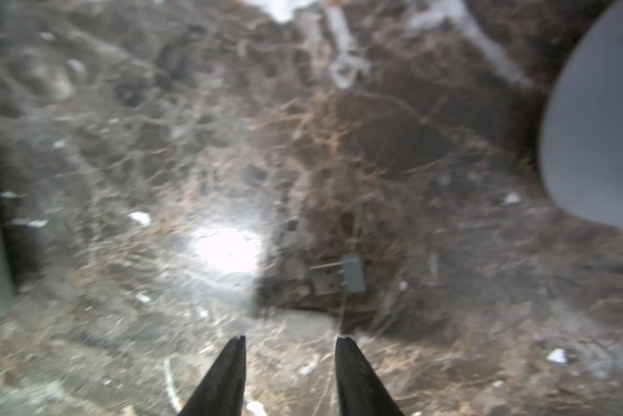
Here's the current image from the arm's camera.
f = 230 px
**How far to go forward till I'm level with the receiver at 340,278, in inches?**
around 0.4 inches

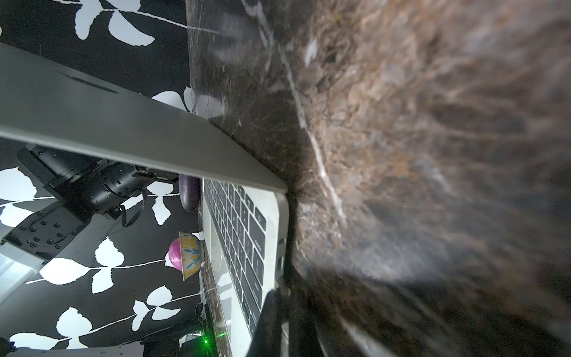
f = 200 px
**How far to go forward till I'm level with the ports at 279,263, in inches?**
around 0.5 inches

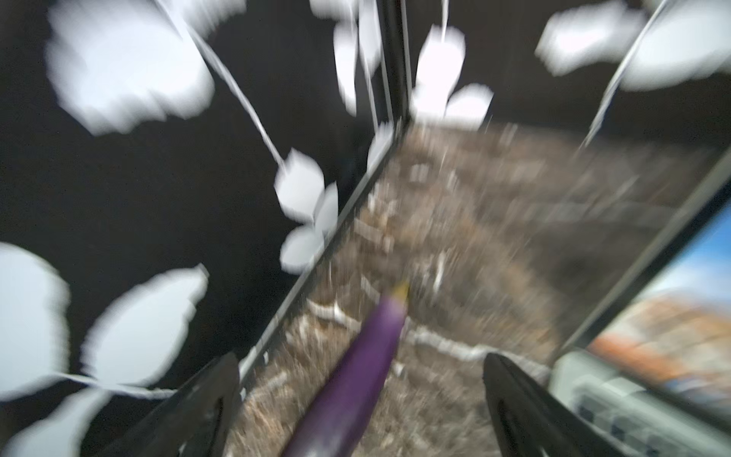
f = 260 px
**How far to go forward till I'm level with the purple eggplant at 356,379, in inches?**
around 3.1 inches

